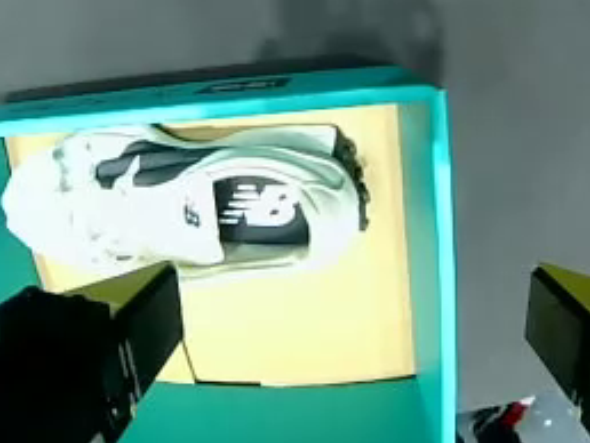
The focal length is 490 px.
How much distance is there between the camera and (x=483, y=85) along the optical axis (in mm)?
343

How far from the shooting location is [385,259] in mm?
401

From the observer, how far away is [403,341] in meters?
0.429

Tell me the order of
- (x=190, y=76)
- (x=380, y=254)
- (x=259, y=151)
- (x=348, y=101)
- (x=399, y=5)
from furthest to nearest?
(x=380, y=254) > (x=190, y=76) > (x=399, y=5) > (x=259, y=151) > (x=348, y=101)

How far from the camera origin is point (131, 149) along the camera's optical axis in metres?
0.326

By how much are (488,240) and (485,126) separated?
0.101 meters

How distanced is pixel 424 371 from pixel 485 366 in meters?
0.111

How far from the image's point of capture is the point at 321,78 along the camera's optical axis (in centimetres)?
29.0

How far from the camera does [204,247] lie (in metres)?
0.309

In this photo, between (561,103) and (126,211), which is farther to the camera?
(561,103)

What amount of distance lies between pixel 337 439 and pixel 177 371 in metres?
0.170

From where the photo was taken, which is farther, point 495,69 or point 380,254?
point 380,254

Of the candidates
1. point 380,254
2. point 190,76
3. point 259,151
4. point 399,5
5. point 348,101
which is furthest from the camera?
point 380,254

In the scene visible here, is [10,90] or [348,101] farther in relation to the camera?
[10,90]

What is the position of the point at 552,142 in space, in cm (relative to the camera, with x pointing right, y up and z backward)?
(21.1, 5.8, -35.6)

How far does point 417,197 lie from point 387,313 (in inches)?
5.97

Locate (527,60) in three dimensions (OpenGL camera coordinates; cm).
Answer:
(18.1, 12.2, -33.2)

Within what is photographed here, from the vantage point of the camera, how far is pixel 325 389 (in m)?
0.447

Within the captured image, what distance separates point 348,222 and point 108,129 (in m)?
0.186

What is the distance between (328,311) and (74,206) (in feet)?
0.741

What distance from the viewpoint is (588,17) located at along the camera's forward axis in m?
0.314

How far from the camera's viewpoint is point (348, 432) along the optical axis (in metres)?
0.390

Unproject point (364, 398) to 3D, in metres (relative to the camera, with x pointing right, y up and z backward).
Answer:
(0.058, -0.168, -0.429)
